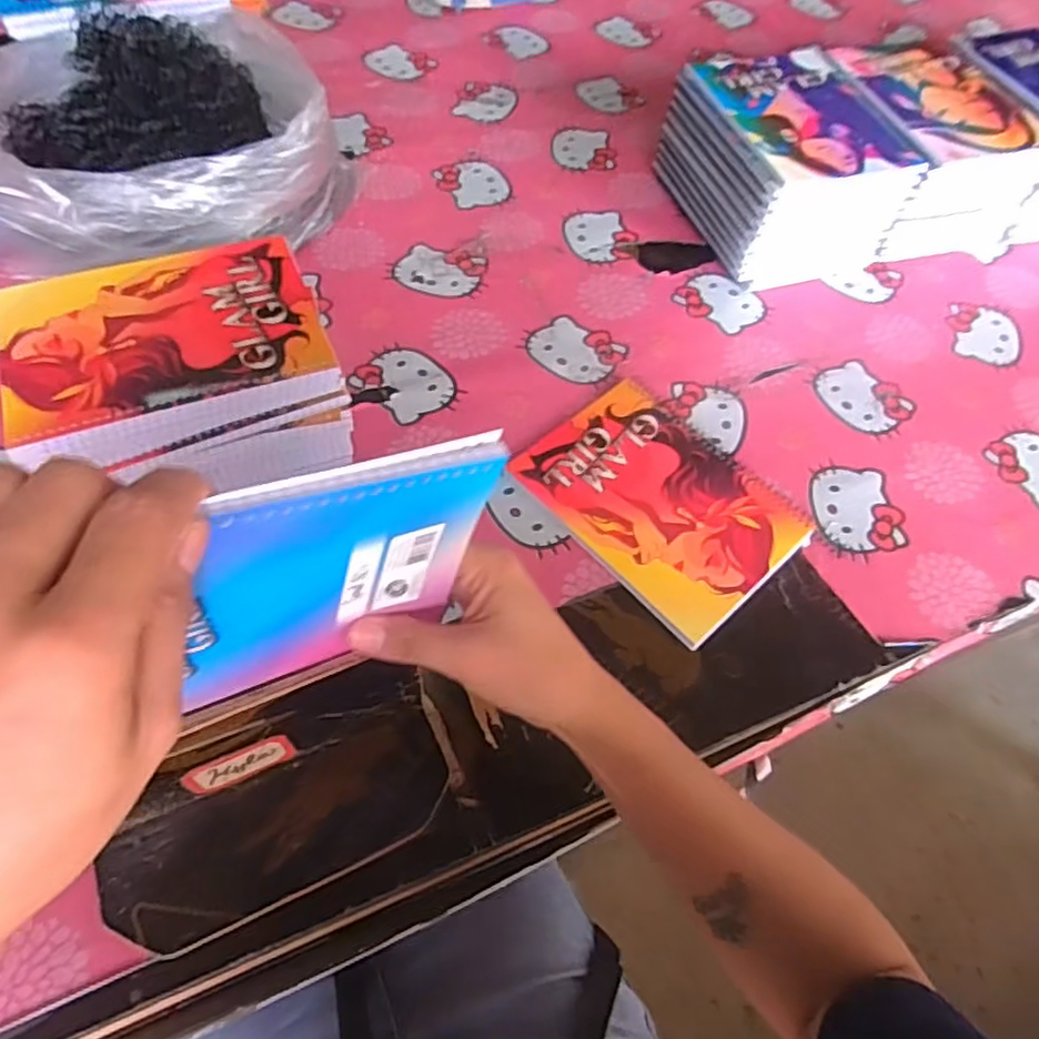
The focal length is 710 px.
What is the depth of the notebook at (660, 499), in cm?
55.1
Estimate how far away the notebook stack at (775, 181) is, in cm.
70.2
